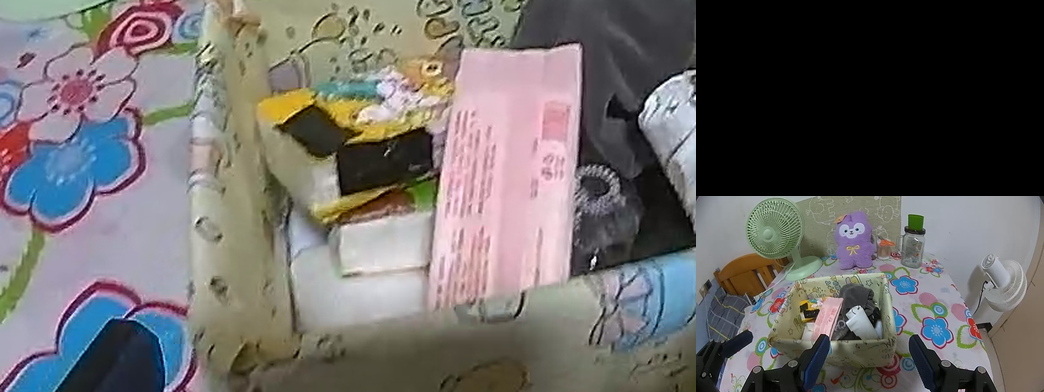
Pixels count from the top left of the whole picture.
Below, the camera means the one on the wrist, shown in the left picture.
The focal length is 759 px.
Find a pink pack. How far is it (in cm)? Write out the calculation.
Position in the image: (505, 170)
Opposite edges: (439, 172), (576, 180)
Size in pixels = sqrt((576 - 439)**2 + (180 - 172)**2) = 137 px
Physical size ~ 4.0 cm
Distance from the camera = focal length * physical size / size in pixels = 759 * 4.0 / 137 = 22.2 cm
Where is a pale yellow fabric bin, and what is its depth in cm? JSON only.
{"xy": [529, 369], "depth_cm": 16.2}
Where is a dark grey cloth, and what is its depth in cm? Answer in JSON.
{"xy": [602, 12], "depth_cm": 24.2}
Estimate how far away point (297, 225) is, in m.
0.273
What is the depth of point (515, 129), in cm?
22.5
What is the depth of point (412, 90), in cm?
25.7
